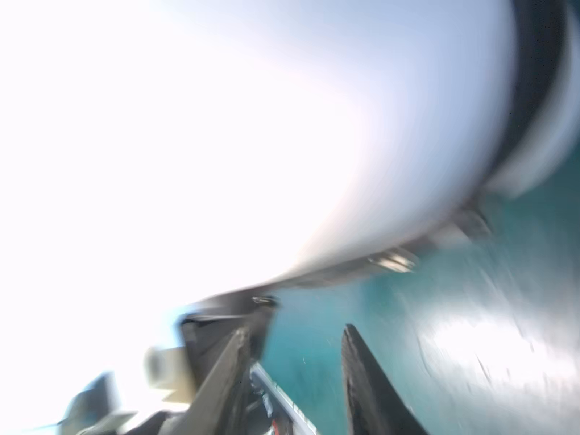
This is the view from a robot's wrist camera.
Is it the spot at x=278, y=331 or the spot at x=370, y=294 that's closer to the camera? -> The spot at x=370, y=294
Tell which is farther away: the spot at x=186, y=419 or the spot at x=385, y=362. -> The spot at x=385, y=362
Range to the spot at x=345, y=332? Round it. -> ~0.09 metres
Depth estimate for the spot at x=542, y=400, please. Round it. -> ~0.15 metres
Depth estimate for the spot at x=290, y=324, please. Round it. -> ~0.43 metres
